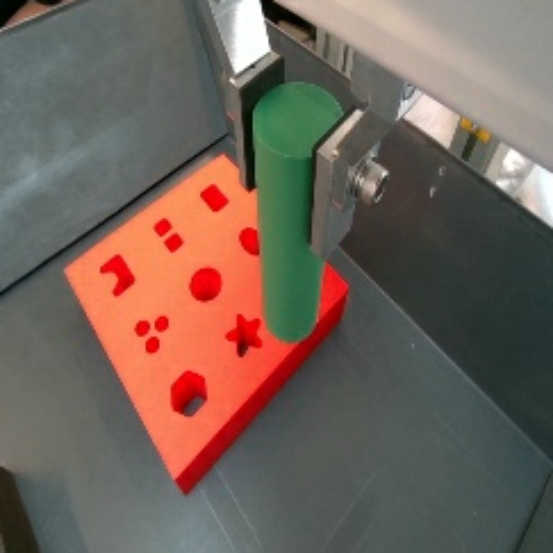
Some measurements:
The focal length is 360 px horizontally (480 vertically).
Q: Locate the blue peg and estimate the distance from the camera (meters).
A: I'd need a view that shows the blue peg, and this one doesn't.
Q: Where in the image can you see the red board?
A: (205,326)
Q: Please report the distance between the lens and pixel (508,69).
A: 0.062 m
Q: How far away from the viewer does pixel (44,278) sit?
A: 0.449 m
